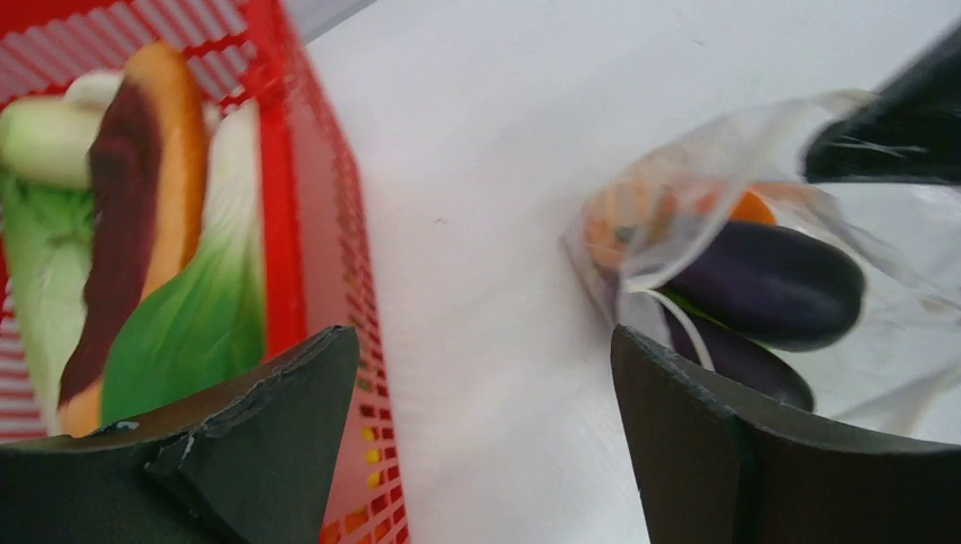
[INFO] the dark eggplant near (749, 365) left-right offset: right 6.0 in
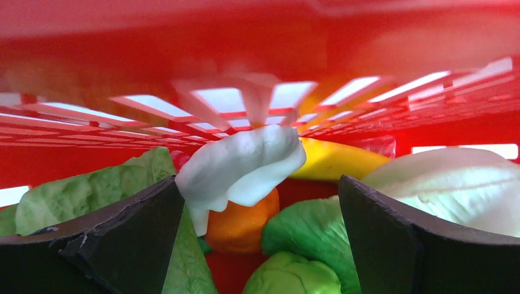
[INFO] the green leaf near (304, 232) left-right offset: right 1.0 in
